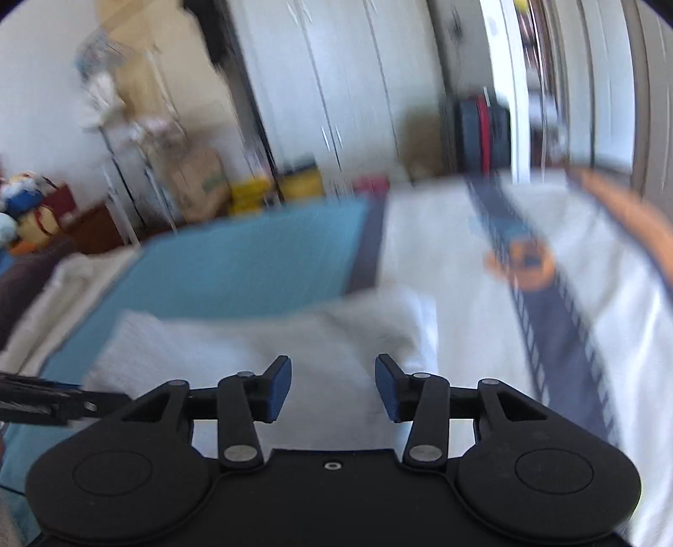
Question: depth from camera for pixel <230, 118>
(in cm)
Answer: Estimated at 162.6 centimeters.

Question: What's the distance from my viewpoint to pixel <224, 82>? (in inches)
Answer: Approximately 58.4 inches.

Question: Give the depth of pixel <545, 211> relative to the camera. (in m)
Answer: I'd estimate 0.345 meters.

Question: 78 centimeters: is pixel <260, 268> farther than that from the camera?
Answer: no

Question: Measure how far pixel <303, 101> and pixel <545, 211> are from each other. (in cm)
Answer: They're about 156.4 centimeters apart.

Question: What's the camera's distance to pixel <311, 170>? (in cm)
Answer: It's about 145.3 centimeters away.

